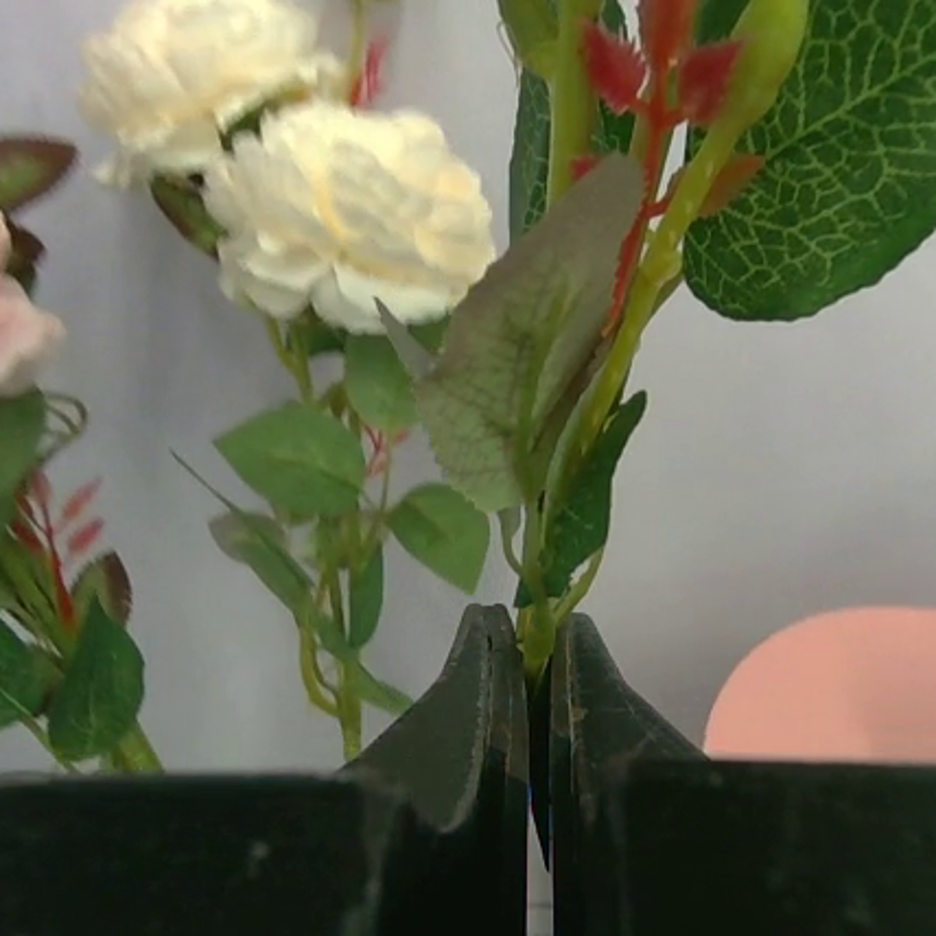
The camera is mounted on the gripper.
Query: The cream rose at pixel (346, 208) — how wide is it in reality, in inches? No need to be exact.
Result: Close to 3 inches.
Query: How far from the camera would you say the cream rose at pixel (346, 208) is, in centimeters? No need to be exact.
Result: Depth: 21 centimeters.
